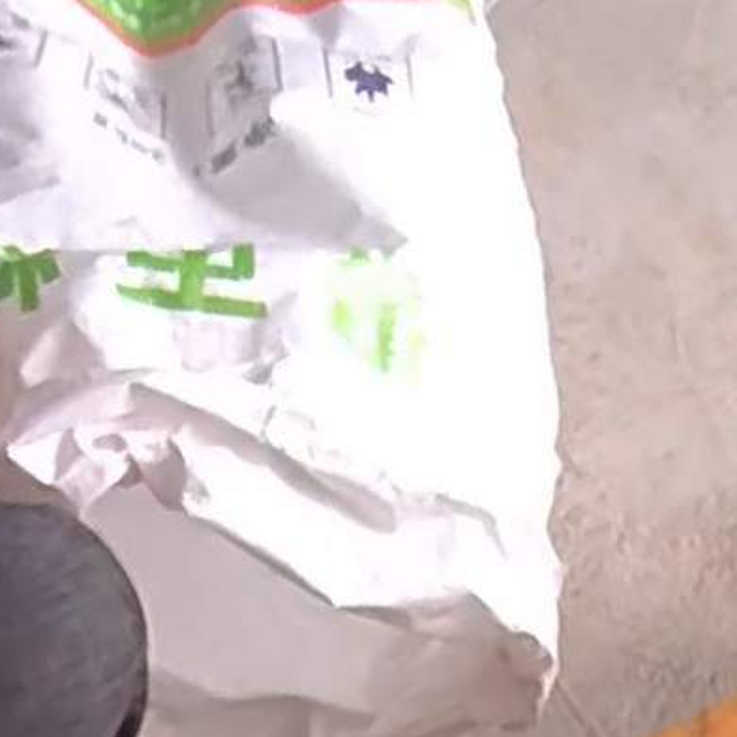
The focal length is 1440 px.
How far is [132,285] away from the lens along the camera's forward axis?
770 mm

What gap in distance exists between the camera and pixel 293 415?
70.6 centimetres

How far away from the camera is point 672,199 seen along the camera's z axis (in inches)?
48.53

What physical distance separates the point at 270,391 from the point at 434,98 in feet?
1.389

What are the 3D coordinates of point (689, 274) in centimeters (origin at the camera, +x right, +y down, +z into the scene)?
(26.2, -7.5, 119.8)

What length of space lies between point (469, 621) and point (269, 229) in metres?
0.290

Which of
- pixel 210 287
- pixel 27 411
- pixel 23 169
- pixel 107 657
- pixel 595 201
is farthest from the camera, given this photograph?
pixel 595 201

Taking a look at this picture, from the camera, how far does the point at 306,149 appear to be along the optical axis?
93.1 centimetres

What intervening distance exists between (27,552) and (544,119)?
851 millimetres

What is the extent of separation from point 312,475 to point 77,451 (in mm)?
120

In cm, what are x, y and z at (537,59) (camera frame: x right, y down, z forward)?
(14.5, -26.5, 128.6)

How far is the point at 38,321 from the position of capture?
748mm

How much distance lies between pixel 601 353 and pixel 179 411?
0.539 metres

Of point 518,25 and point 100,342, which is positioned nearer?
point 100,342

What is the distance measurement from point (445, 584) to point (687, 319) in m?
0.508

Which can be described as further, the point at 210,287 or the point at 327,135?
the point at 327,135

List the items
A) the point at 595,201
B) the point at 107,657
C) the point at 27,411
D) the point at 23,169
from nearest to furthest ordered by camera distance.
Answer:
the point at 107,657
the point at 27,411
the point at 23,169
the point at 595,201

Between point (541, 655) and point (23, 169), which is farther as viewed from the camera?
point (23, 169)

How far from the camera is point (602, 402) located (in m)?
1.127

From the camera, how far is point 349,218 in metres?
0.892

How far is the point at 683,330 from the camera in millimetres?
1168

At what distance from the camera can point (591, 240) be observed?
119.4 centimetres

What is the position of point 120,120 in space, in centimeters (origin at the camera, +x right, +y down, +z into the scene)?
(-16.5, -16.3, 97.2)
